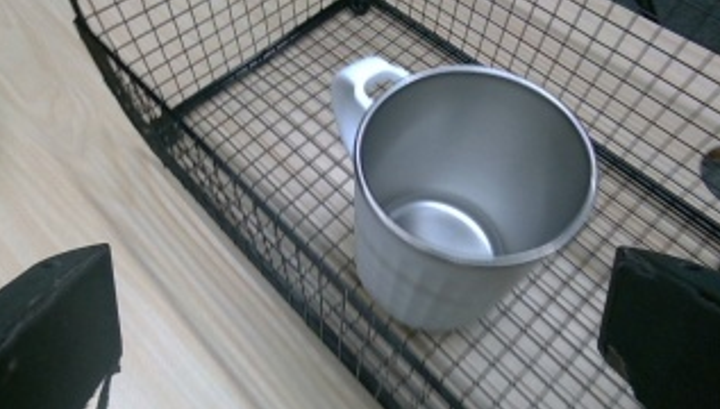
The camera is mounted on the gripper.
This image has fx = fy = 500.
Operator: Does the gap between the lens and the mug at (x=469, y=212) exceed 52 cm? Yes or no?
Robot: no
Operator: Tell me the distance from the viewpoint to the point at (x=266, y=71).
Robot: 35.3 cm
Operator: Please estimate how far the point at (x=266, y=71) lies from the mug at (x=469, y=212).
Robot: 17.9 cm
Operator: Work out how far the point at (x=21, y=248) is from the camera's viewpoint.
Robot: 28.1 cm
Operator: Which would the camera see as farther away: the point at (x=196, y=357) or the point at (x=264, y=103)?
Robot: the point at (x=264, y=103)
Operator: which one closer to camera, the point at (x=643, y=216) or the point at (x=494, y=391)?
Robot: the point at (x=494, y=391)
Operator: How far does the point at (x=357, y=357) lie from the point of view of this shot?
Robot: 25.1 cm
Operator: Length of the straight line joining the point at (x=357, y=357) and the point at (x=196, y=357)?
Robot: 8.6 cm
